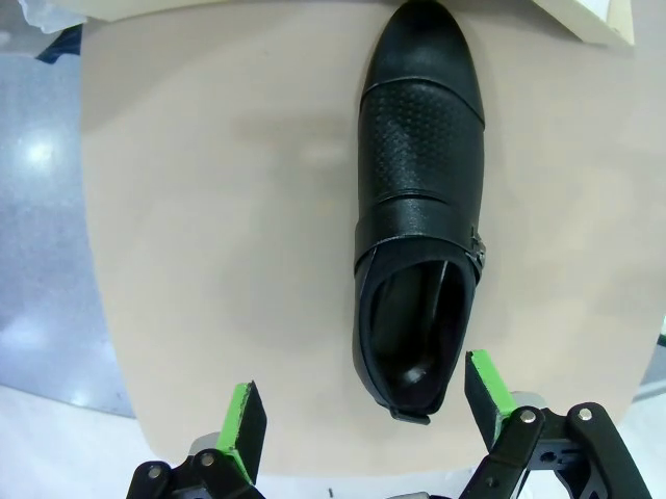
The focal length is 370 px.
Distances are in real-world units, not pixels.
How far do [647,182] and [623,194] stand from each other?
0.118 feet

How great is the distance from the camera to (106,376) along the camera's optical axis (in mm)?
1342

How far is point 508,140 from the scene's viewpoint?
254mm

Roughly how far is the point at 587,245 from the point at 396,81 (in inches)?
8.71

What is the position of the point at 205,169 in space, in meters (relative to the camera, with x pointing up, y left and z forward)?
(0.074, 0.100, 0.259)

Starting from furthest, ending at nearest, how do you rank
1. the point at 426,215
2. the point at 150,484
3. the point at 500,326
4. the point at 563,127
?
the point at 500,326 > the point at 563,127 > the point at 426,215 > the point at 150,484

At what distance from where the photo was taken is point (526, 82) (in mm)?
238

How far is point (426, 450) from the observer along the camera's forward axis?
0.365m

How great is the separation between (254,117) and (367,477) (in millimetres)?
377

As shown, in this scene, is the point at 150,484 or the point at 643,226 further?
the point at 643,226

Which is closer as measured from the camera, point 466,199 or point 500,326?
point 466,199

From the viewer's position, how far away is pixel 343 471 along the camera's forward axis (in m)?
0.373

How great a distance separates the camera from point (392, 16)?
222 mm

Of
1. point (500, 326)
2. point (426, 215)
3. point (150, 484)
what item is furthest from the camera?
point (500, 326)

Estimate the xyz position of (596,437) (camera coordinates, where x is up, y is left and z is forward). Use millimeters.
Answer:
(-47, -71, 80)

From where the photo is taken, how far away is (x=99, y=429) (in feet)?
4.543

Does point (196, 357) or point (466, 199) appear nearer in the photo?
point (466, 199)

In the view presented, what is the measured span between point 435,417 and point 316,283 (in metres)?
0.185

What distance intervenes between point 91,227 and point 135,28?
0.168 m

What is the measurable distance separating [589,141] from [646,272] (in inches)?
6.23

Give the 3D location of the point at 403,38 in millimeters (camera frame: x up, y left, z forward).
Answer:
(145, -39, 204)

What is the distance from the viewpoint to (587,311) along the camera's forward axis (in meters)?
0.308

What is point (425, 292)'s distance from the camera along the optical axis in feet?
0.759
